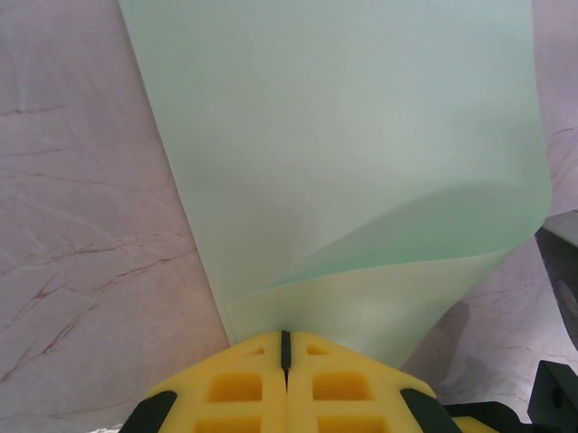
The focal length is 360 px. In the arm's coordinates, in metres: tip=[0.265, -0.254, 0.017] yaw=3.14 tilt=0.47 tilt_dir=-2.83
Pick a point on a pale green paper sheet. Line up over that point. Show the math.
Pale green paper sheet: at (354, 144)
Where the gripper would land: (283, 347)
Error right in the image ≈ 0.018 m
Error up in the image ≈ 0.052 m
Image right, in the arm's axes = (cos(yaw), sin(yaw)) = (cos(3.14), sin(3.14)) = (-1.000, 0.002)
Image up, in the arm's axes = (-sin(yaw), cos(yaw)) = (-0.002, -1.000)
Move = error right × image right + error up × image up = 0.018 × (-1.000, 0.002) + 0.052 × (-0.002, -1.000) = (-0.018, -0.052) m
New position = tip + move = (0.265, -0.254) + (-0.018, -0.052) = (0.247, -0.306) m
Distance to move = √((-0.018)² + (-0.052)²) = 0.055 m
Lined up before the move (within 0.02 m)? 0.055 ≥ 0.02, so no
